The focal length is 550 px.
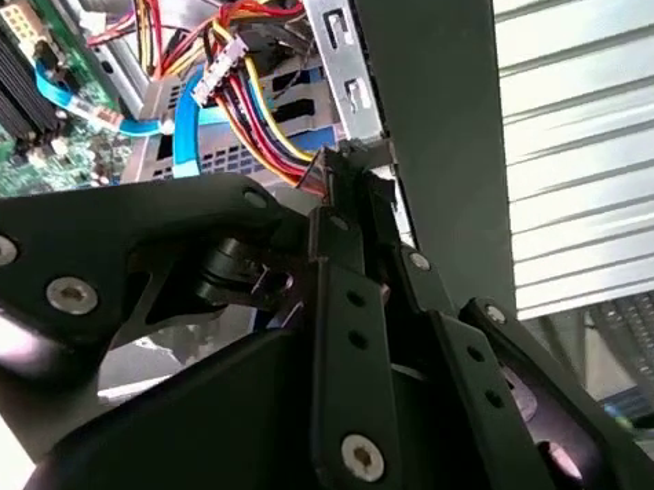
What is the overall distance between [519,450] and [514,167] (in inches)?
14.58

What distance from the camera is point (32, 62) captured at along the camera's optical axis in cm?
29.7

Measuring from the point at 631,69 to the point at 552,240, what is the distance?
0.536ft

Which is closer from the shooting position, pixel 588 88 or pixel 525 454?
pixel 525 454

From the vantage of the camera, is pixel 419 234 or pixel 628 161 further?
pixel 628 161

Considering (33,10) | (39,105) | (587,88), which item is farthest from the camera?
(587,88)

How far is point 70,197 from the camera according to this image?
8.3 cm

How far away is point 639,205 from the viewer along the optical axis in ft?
1.506

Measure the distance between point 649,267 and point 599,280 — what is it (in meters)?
0.046

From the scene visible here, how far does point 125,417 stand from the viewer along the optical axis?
0.062 m

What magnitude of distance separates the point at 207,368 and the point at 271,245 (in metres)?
0.040

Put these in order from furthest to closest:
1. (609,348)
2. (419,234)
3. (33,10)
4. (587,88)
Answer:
(609,348) > (587,88) > (33,10) > (419,234)

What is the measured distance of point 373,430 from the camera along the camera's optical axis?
7.0 cm

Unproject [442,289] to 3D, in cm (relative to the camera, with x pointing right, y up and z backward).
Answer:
(2.6, -1.0, -12.1)

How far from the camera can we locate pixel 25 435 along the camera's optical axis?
0.212 feet

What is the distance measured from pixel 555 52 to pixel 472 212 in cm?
21.2

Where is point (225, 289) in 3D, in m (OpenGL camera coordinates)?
(-0.020, -0.009, -0.108)

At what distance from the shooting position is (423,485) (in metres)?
0.075

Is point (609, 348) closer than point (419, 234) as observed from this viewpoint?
No

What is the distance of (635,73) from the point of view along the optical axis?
36.8 cm

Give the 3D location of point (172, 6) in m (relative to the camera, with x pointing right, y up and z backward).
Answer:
(-0.084, 0.131, -0.291)

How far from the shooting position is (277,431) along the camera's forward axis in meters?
0.071

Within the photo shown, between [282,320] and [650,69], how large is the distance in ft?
1.222
